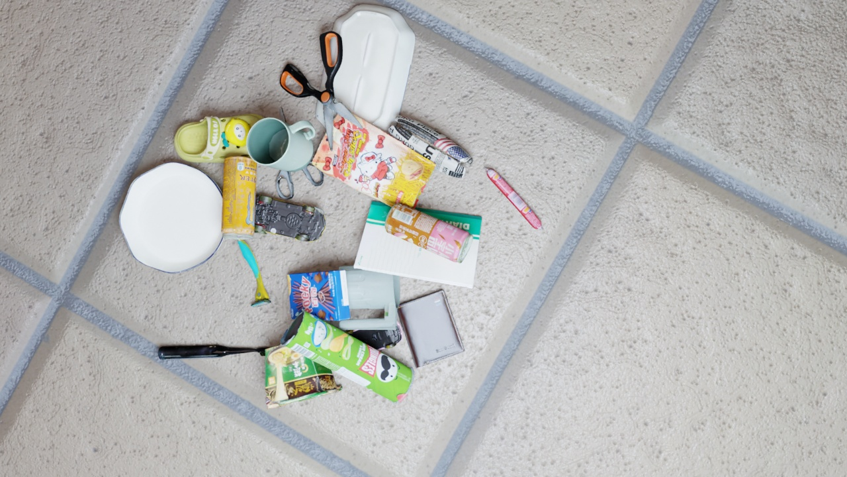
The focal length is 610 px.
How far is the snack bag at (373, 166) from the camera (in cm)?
109.8
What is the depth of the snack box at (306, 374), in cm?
109.4
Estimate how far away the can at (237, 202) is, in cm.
110.2
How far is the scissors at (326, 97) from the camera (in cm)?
110.1
